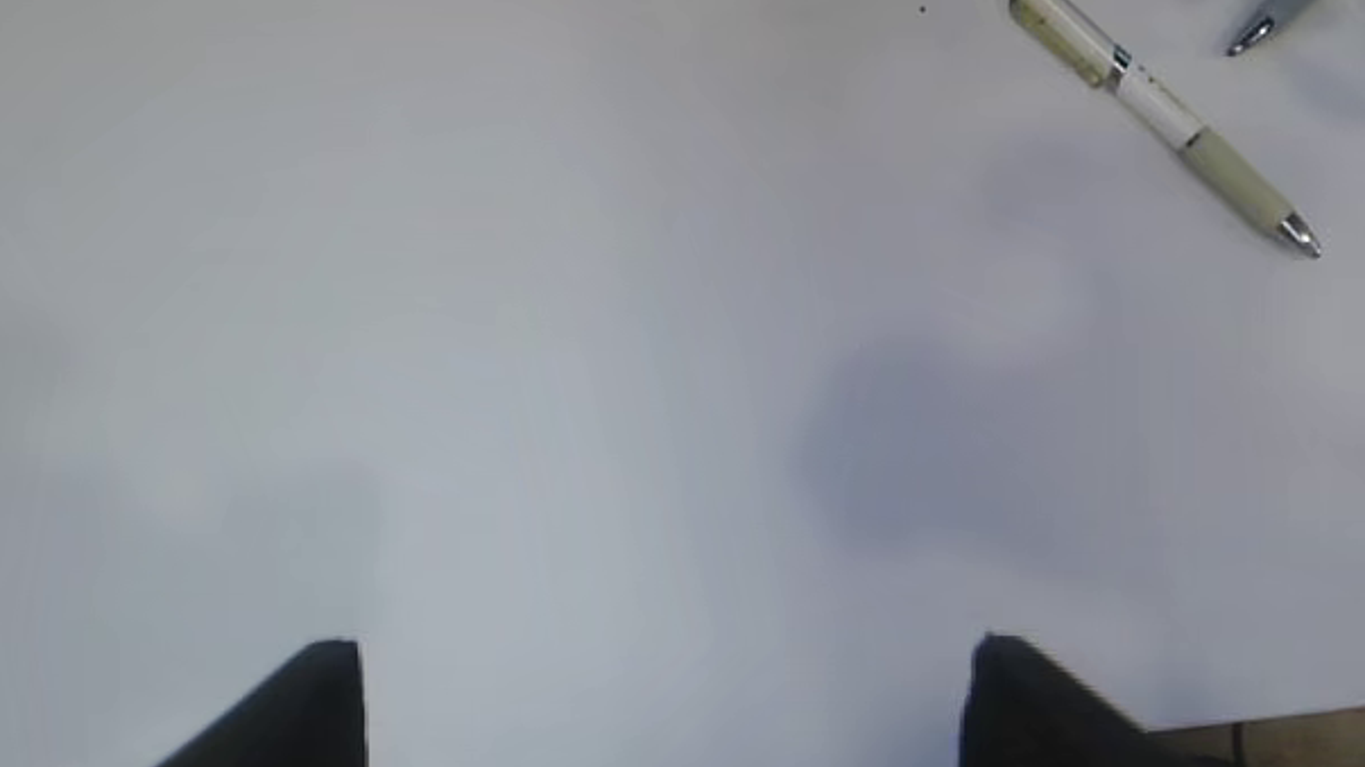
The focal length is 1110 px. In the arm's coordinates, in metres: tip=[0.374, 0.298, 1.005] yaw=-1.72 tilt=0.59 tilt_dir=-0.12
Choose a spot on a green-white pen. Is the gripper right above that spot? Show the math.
Green-white pen: at (1056, 21)
Spot straight below the gripper: (667, 694)
Error right in the picture ≈ 0.133 m
Error up in the picture ≈ 0.225 m
Picture right, in the arm's axes = (cos(yaw), sin(yaw)) = (cos(-1.72), sin(-1.72)) = (-0.149, -0.989)
Picture up, in the arm's axes = (-sin(yaw), cos(yaw)) = (0.989, -0.149)
Move = error right × picture right + error up × picture up = 0.133 × (-0.149, -0.989) + 0.225 × (0.989, -0.149) = (0.203, -0.165) m
Target = tip + move = (0.374, 0.298) + (0.203, -0.165) = (0.577, 0.133) m
Distance to move = √(0.203² + (-0.165)²) = 0.262 m
Lined up (within 0.02 m)? 0.262 ≥ 0.02, so no
